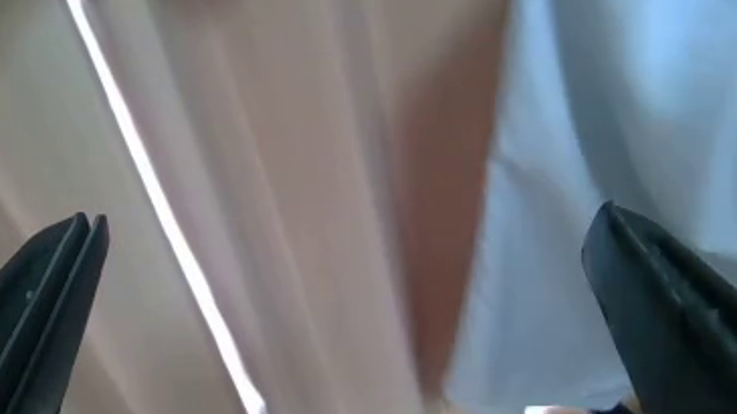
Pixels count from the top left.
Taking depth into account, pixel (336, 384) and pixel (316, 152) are 347 mm apart.
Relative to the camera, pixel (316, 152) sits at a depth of 685 mm.
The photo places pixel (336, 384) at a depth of 871 mm.
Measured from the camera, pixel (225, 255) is 652 mm away.
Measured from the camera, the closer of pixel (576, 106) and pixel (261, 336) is pixel (576, 106).
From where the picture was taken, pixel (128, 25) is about 484 mm away.
